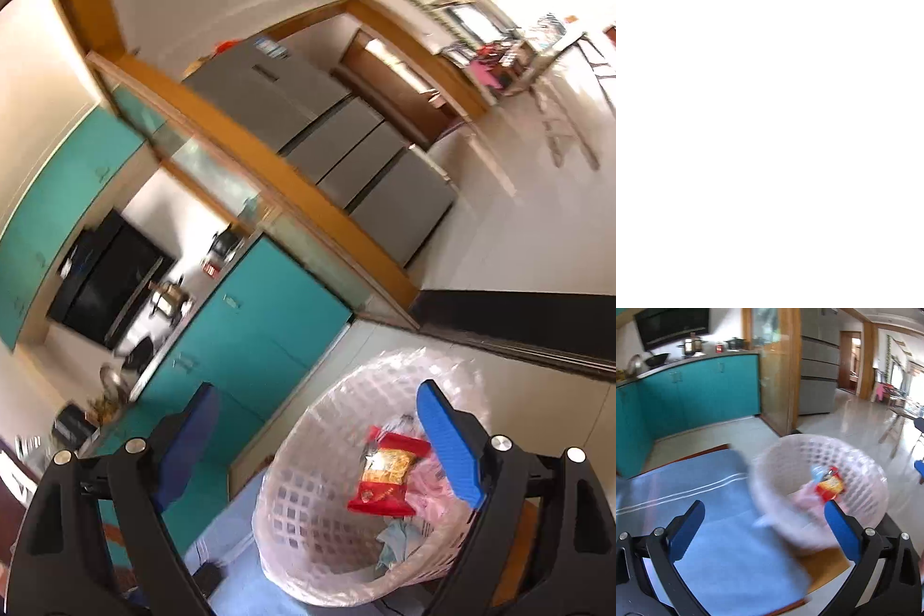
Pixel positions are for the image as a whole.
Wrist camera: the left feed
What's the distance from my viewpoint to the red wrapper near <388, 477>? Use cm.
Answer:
~24.9 cm
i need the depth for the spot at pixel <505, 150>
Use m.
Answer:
~1.500 m
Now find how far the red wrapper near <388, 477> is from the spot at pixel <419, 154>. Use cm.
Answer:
~197.7 cm
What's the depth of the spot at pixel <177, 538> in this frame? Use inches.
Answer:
~32.2 in
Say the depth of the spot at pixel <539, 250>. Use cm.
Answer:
~80.9 cm
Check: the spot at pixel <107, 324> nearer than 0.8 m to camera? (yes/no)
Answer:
no
